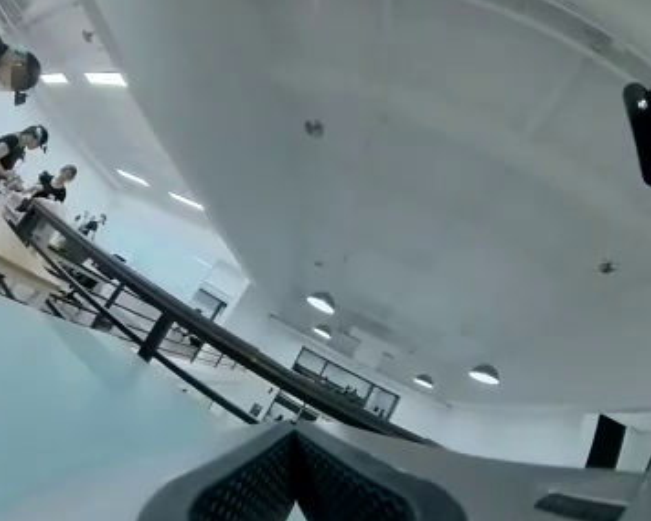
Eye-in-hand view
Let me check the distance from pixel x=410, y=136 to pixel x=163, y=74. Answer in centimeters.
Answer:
I'd say 239.0 cm.
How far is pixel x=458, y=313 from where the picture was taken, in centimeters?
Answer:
Roughly 451.7 cm.
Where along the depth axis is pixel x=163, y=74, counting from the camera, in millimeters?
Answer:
Looks like 1848 mm.
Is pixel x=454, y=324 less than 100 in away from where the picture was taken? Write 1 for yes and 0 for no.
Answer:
0
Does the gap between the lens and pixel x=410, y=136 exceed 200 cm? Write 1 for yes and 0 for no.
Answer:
1
